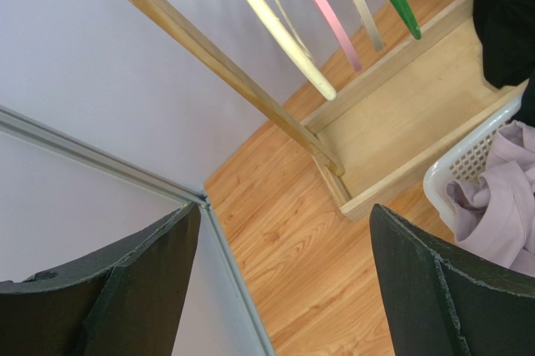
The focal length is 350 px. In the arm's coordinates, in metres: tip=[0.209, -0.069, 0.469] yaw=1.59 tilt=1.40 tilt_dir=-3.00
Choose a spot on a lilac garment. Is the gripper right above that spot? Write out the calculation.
Lilac garment: pixel (510, 207)
Spot straight below the gripper: (467, 308)
Offset right in the image ≈ 0.085 m
Offset up in the image ≈ 0.087 m
Image right, in the arm's axes = (cos(yaw), sin(yaw)) = (cos(1.59), sin(1.59)) = (-0.019, 1.000)
Image up, in the arm's axes = (-sin(yaw), cos(yaw)) = (-1.000, -0.019)
Move = offset right · image right + offset up · image up = 0.085 · (-0.019, 1.000) + 0.087 · (-1.000, -0.019) = (-0.089, 0.083) m
Goal = tip + move = (0.209, -0.069) + (-0.089, 0.083) = (0.120, 0.014) m
Distance to move = √((-0.089)² + 0.083²) = 0.122 m
Lined up (within 0.02 m)? 0.122 ≥ 0.02, so no
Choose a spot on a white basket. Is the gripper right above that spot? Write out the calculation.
White basket: pixel (460, 165)
Spot straight below the gripper: (467, 308)
Offset right in the image ≈ 0.042 m (measured parallel to the ground, though from here the point appears left of the landing spot)
Offset up in the image ≈ 0.180 m
Image right, in the arm's axes = (cos(yaw), sin(yaw)) = (cos(1.59), sin(1.59)) = (-0.019, 1.000)
Image up, in the arm's axes = (-sin(yaw), cos(yaw)) = (-1.000, -0.019)
Move = offset right · image right + offset up · image up = 0.042 · (-0.019, 1.000) + 0.180 · (-1.000, -0.019) = (-0.181, 0.039) m
Goal = tip + move = (0.209, -0.069) + (-0.181, 0.039) = (0.028, -0.030) m
Distance to move = √((-0.181)² + 0.039²) = 0.185 m
Lined up (within 0.02 m)? 0.185 ≥ 0.02, so no
